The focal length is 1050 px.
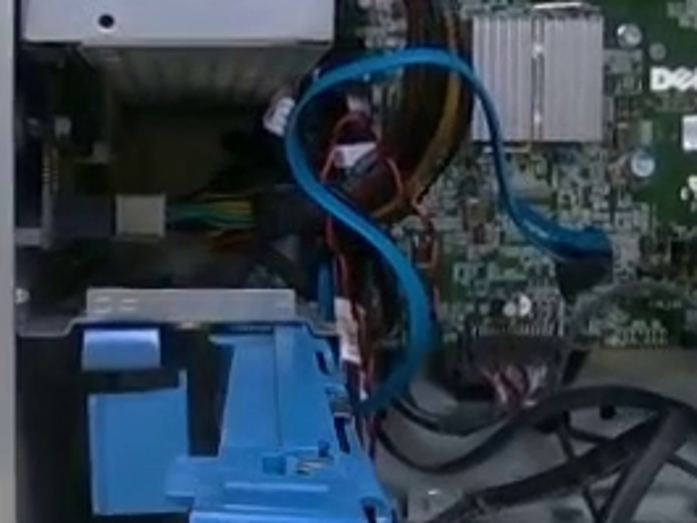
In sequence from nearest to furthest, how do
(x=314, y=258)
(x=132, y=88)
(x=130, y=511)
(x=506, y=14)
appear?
(x=130, y=511) < (x=132, y=88) < (x=314, y=258) < (x=506, y=14)

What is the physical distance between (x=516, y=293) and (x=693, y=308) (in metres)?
0.062

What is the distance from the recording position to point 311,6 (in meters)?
0.208

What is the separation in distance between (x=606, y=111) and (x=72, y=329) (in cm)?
22.1

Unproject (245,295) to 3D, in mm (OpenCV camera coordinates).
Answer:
(-22, 7, 225)

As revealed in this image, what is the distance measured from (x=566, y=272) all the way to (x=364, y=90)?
0.329ft

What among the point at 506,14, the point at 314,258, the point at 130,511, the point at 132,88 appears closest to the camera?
the point at 130,511

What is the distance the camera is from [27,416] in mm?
221

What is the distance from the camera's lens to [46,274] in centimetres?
23.2

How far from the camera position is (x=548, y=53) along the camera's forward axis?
1.177 feet

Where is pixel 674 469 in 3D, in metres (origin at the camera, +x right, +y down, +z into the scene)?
(0.114, 0.074, 0.393)

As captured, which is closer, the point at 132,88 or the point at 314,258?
the point at 132,88

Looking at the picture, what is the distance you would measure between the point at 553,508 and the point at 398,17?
180mm

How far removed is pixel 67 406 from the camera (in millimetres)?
221

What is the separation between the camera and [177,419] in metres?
0.218

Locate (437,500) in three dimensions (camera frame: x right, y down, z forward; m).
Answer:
(0.030, 0.084, 0.375)

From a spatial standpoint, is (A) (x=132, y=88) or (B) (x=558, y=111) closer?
(A) (x=132, y=88)

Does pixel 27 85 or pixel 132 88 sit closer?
pixel 27 85

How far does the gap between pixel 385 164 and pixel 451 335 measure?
84 mm

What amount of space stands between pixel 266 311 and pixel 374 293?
0.085m

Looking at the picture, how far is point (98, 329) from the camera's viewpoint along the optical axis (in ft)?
0.697

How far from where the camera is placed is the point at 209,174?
34.5 cm

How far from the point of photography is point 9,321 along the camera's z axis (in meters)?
0.204
